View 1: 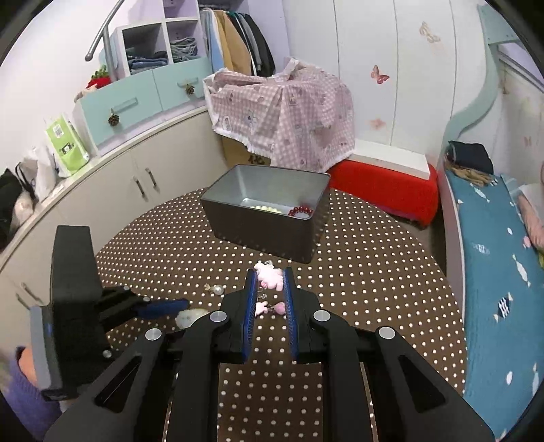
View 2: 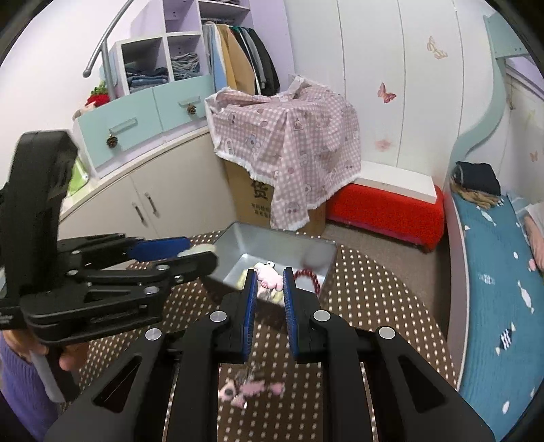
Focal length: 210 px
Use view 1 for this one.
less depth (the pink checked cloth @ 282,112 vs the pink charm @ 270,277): pink charm
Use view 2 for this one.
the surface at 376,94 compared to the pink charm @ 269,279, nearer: pink charm @ 269,279
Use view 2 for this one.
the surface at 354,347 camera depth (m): 0.059
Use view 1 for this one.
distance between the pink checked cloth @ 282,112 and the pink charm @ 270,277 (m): 0.779
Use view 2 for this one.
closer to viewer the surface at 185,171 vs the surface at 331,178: surface at 185,171
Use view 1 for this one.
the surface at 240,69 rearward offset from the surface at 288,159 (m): 0.155
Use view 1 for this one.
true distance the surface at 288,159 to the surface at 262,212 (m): 0.678
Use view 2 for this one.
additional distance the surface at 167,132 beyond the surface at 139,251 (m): 0.720
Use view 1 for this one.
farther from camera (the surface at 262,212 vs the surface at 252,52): surface at 252,52
